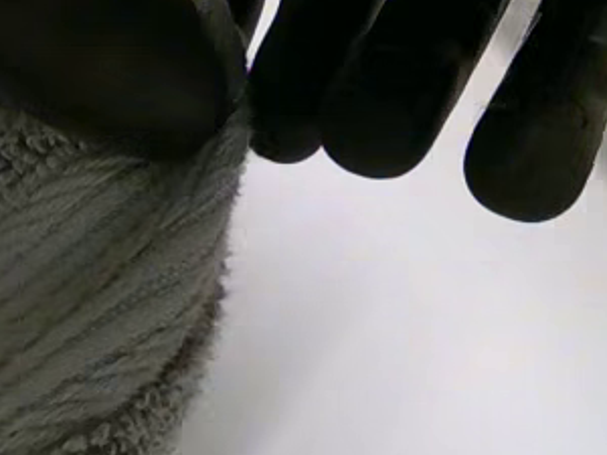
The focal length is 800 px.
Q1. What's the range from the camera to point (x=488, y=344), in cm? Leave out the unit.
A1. 39.6

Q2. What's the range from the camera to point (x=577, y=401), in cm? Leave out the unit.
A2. 41.8

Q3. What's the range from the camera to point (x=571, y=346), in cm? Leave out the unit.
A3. 44.2

